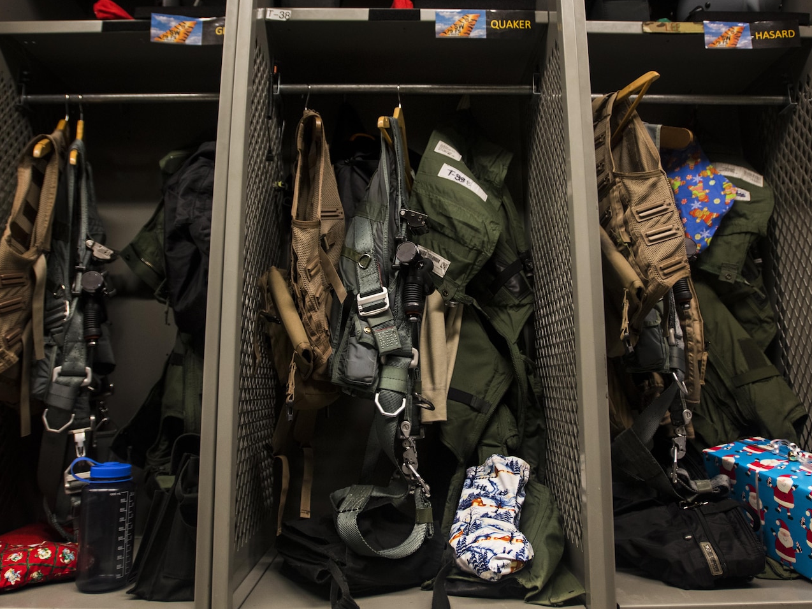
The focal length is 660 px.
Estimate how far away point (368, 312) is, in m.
1.202
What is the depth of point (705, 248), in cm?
149.0
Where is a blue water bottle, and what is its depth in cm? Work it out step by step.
Location: (105, 527)
Opposite edges: (101, 592), (109, 462)
Size in pixels = sqrt((109 - 101)**2 + (592 - 462)**2) = 130 px
Actual size ~ 23.5 cm
Distance from the camera = focal length * actual size / size in pixels = 660 * 23.5 / 130 = 119.3 cm
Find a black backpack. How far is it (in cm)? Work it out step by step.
Location: (686, 539)
Opposite edges: (612, 521), (763, 557)
Size in pixels = sqrt((763 - 612)**2 + (557 - 521)**2) = 155 px
Actual size ~ 27.4 cm
Distance from the camera = focal length * actual size / size in pixels = 660 * 27.4 / 155 = 116.7 cm
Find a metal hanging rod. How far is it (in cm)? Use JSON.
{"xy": [726, 99], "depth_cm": 144.9}
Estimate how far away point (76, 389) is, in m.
1.332
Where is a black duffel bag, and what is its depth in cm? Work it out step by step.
Location: (361, 571)
Opposite edges: (276, 550), (444, 579)
Size in pixels = sqrt((444 - 276)**2 + (579 - 550)**2) = 170 px
Actual size ~ 29.7 cm
Distance from the camera = focal length * actual size / size in pixels = 660 * 29.7 / 170 = 115.3 cm
